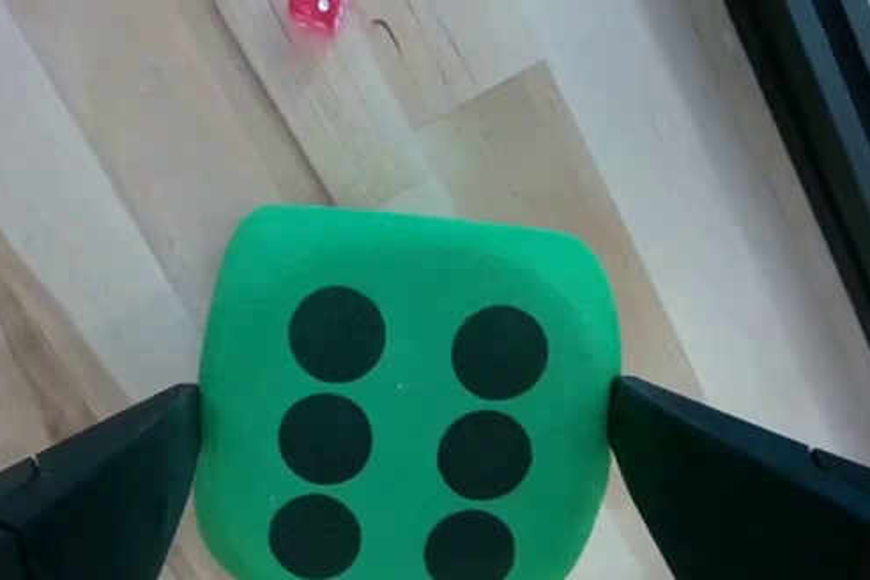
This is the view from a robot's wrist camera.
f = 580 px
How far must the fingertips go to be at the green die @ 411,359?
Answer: 14mm
